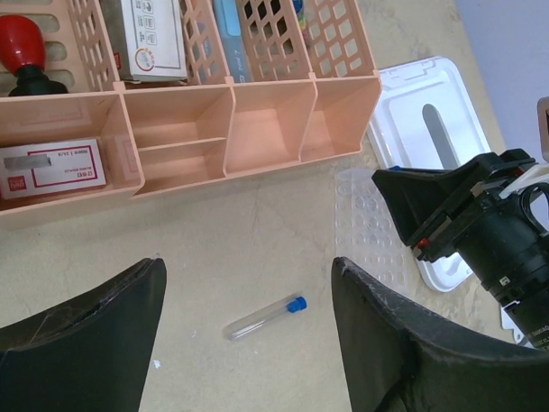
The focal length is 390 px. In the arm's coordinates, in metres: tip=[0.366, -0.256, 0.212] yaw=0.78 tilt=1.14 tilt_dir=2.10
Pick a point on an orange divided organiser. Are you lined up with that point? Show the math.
Orange divided organiser: at (209, 130)
Spot straight below the gripper: (139, 283)
Offset right in the image ~ 0.039 m
Offset up in the image ~ 0.126 m
Image right, in the arm's axes = (cos(yaw), sin(yaw)) = (cos(0.78), sin(0.78)) = (0.711, 0.703)
Image up, in the arm's axes = (-sin(yaw), cos(yaw)) = (-0.703, 0.711)
Move = offset right * image right + offset up * image up = 0.039 * (0.711, 0.703) + 0.126 * (-0.703, 0.711) = (-0.061, 0.117) m
Target = tip + move = (0.366, -0.256) + (-0.061, 0.117) = (0.305, -0.139) m
Distance to move = sqrt((-0.061)**2 + 0.117**2) = 0.132 m
Lined up (within 0.02 m)? 0.132 >= 0.02, so no
